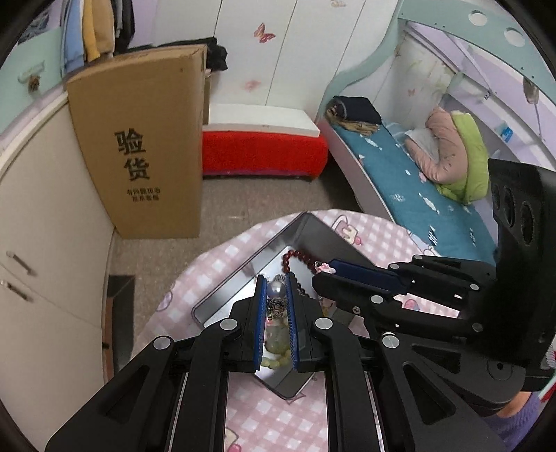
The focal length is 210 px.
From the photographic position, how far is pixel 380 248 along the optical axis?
29.3 centimetres

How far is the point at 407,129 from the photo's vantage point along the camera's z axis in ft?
4.66

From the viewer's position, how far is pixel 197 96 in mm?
533

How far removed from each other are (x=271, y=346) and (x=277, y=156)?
1.15 metres

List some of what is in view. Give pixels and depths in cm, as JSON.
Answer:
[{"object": "pearl pendant", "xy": [276, 289], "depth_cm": 11.9}]

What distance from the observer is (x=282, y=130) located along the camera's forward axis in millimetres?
1099

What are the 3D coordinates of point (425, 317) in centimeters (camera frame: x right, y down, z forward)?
(7.3, 4.1, 7.9)

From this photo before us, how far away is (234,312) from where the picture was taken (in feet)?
0.30

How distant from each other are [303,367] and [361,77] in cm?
162.1

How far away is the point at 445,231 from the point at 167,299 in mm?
1199

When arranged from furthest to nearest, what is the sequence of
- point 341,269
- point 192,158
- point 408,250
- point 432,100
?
point 432,100 → point 192,158 → point 408,250 → point 341,269

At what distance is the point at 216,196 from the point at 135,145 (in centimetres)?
67.0

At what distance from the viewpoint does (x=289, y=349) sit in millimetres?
184

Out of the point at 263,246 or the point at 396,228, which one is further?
the point at 396,228

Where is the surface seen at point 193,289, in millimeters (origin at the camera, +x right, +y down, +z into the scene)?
(-84, 60, 205)

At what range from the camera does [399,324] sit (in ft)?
0.27

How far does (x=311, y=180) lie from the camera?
1465 mm

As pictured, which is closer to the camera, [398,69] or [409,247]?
[409,247]
